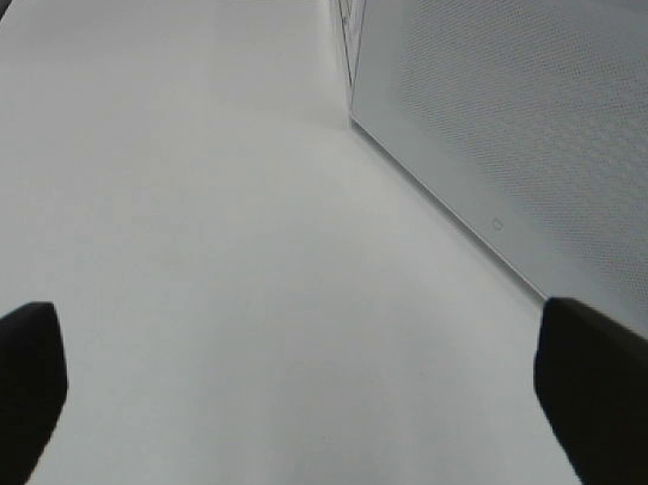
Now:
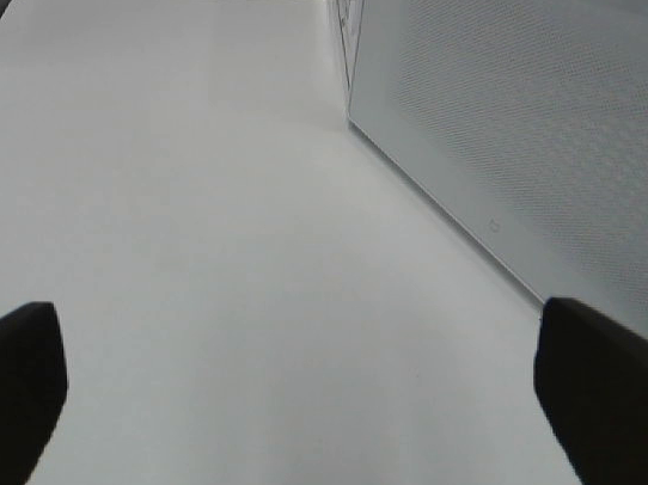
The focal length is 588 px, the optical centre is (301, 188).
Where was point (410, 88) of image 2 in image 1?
[413, 87]
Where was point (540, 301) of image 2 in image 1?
[544, 300]
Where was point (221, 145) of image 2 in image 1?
[223, 144]
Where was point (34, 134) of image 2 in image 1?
[36, 133]
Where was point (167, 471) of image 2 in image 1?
[171, 470]
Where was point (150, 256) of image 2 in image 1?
[152, 255]
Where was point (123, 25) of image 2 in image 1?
[125, 24]
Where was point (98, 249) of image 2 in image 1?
[101, 248]
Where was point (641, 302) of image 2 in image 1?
[645, 301]
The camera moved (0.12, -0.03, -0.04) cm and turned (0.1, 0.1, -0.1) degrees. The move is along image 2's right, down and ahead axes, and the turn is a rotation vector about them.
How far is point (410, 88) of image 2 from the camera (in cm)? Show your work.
Same point in image 1: (413, 87)
Lens distortion: small
Without the rotation = (413, 87) rotated by (-0.1, -0.1, 0.1) degrees = (412, 88)
Parallax in x = 412 - 410 = 2 px, too small to triangulate
Estimated depth ~ 43.6 cm
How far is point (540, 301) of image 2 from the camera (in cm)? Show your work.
Same point in image 1: (544, 300)
Lens distortion: small
Without the rotation = (544, 300) rotated by (-0.1, -0.1, 0.1) degrees = (543, 301)
Parallax in x = 543 - 540 = 3 px, too small to triangulate
Estimated depth ~ 39.7 cm
